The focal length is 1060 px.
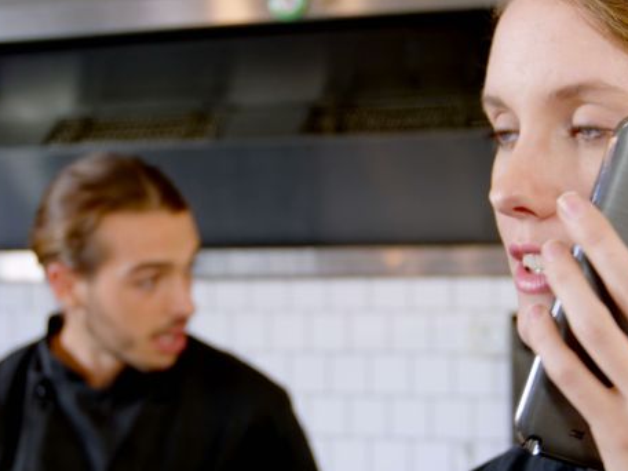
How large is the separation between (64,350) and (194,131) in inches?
42.5

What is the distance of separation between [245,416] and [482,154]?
1180 millimetres

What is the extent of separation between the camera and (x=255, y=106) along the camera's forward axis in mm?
3200

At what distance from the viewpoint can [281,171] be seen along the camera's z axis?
313cm

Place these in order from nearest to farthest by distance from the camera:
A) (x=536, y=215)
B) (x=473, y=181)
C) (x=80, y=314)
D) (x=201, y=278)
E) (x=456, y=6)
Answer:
(x=536, y=215) → (x=80, y=314) → (x=456, y=6) → (x=473, y=181) → (x=201, y=278)

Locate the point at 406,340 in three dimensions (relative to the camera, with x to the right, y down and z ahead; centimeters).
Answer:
(30, 34, 345)

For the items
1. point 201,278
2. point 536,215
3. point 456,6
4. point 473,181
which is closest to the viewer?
point 536,215

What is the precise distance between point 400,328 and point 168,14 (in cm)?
130

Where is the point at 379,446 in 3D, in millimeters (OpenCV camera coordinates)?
(216, 696, 3467)

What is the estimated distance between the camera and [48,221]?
7.04ft

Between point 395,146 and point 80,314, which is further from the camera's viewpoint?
point 395,146

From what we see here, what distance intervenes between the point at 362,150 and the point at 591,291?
2.36m

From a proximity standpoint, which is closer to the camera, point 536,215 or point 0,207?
point 536,215

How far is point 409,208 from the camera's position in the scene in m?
3.23

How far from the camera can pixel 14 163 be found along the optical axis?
10.7 feet

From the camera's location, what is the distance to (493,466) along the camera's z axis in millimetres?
1188

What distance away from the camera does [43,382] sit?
7.01 ft

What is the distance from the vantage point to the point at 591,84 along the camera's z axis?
0.81 m

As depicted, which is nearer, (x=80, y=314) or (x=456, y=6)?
(x=80, y=314)

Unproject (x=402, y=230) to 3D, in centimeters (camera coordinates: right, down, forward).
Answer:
(28, -1, 335)

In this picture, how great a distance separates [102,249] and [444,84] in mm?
1352

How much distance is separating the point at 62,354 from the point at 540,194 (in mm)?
1592

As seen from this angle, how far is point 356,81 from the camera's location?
3.13 metres
